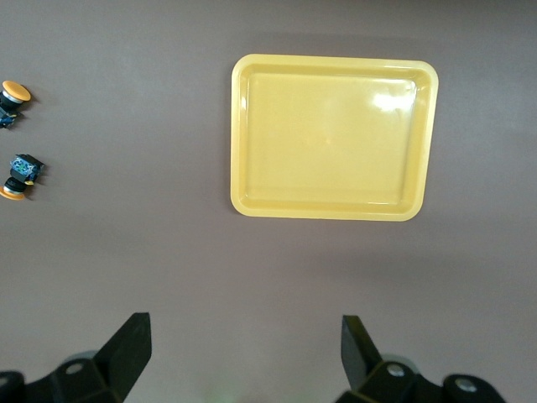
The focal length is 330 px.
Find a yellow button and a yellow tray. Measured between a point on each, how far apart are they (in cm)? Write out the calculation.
Yellow button: at (13, 88), depth ≈ 52.6 cm
Yellow tray: at (331, 132), depth ≈ 56.6 cm
Gap across the image ≈ 52.9 cm
Depth gap = 56.6 − 52.6 = 4.0 cm
Straight-line distance = √(gap across the image² + depth gap²) = √(52.9² + 4.0²) = 53.1 cm
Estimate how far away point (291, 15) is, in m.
0.53
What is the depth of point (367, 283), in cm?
62.3
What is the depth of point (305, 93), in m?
0.55
